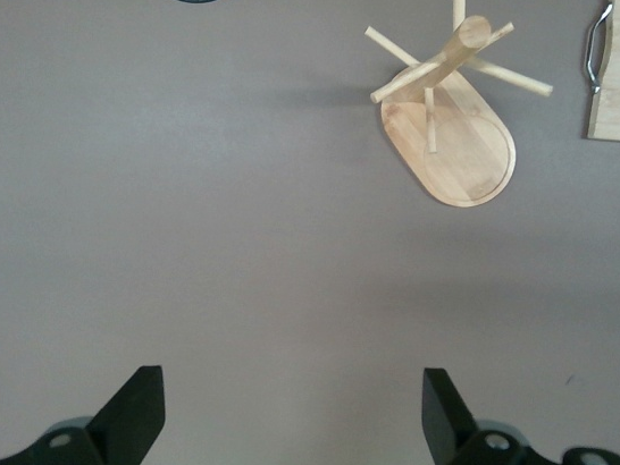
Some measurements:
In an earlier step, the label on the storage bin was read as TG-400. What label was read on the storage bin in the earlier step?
The label on the storage bin was read as TG-400.
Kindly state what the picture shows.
The picture shows a wrist or gripper camera's view of a grey surface with a pegged wooden stand, a partly visible wooden object with a metal handle, and two black gripper fingers.
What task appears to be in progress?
The task cannot be determined with certainty, as the gripper is open and is not holding anything.
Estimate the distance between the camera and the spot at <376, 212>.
about 642 mm
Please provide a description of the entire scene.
A plain grey surface fills most of the view, with two black gripper fingers at the bottom edge. A light wooden stand with several pegs and a rounded base is near the top, to the right of centre. Part of a wooden object with a metal handle is visible at the right edge, and a sliver of a dark object appears at the top edge.
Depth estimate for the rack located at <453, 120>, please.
about 605 mm
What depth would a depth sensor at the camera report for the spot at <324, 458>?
about 705 mm
